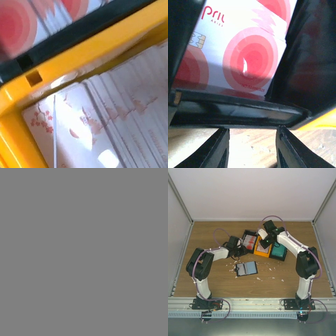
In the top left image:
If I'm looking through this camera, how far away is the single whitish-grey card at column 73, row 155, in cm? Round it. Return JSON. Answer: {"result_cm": 18}
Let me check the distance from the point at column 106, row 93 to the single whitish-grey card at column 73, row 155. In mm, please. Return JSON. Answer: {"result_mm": 52}
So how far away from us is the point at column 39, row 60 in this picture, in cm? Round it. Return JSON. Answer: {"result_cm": 12}
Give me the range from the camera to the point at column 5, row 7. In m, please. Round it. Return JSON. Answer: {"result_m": 0.18}
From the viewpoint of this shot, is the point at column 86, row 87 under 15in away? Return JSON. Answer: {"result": true}
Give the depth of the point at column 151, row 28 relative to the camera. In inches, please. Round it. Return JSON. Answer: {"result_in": 5}
